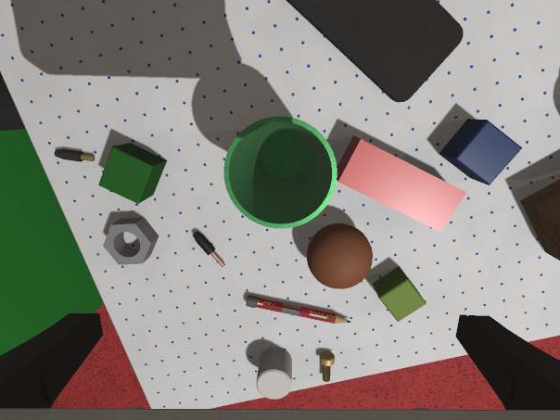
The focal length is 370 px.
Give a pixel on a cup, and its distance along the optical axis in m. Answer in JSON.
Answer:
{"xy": [280, 171], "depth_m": 0.331}

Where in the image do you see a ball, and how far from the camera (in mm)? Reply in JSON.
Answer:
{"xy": [339, 256], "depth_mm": 295}

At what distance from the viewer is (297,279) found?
36.2 cm

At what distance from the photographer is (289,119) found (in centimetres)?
21.8

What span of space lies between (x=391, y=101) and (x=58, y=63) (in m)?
0.284

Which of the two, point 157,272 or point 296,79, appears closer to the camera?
point 296,79

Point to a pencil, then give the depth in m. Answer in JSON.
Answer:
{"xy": [294, 310], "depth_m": 0.359}

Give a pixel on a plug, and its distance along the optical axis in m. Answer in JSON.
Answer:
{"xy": [207, 247], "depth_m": 0.348}

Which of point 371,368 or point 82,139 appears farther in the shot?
point 371,368

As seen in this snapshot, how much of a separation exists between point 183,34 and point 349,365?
1.148 ft

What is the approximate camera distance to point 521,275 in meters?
0.351

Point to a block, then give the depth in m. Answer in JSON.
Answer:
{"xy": [398, 184], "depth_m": 0.293}

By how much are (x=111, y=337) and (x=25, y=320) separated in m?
0.697

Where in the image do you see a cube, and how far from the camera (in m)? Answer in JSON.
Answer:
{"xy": [132, 172], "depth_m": 0.305}

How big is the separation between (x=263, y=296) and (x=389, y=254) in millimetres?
129

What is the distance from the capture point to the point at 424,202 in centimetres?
29.6

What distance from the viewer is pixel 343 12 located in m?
0.292

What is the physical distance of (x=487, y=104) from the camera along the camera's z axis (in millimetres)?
312

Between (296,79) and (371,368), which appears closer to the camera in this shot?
(296,79)

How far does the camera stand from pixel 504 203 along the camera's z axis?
0.334m

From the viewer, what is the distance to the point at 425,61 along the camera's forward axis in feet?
0.979

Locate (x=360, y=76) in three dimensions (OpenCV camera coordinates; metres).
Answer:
(0.067, -0.112, 0.311)

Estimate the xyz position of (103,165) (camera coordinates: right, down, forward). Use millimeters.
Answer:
(-160, -40, 341)
